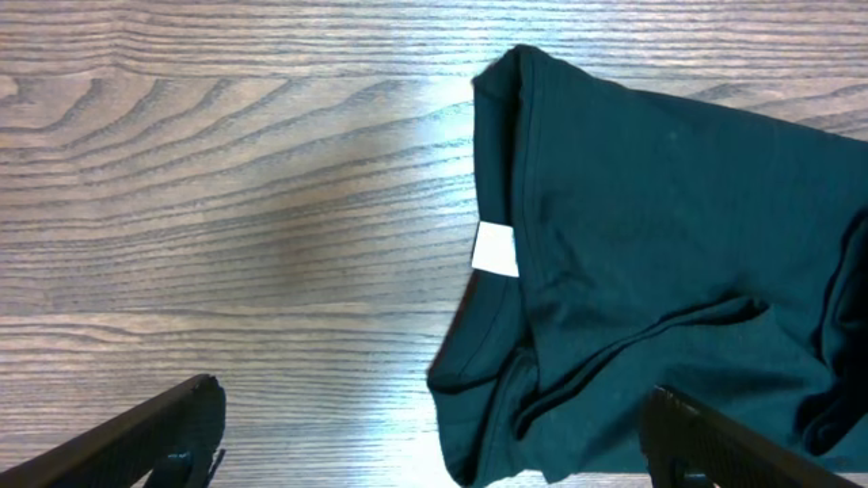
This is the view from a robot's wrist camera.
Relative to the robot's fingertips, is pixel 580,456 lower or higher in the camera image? Lower
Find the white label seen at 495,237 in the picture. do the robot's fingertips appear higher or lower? Lower
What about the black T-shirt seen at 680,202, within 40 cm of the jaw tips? Yes
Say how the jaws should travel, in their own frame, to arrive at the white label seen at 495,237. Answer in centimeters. 3.3 right, 3.1 down, 14.9 forward
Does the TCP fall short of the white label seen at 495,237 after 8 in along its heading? No
